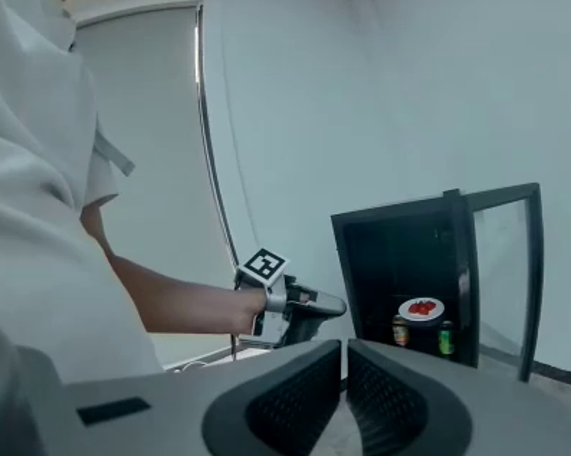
**Question:** nearer the camera? the surface at (344,229) or the surface at (203,321)
**Answer:** surface at (203,321)

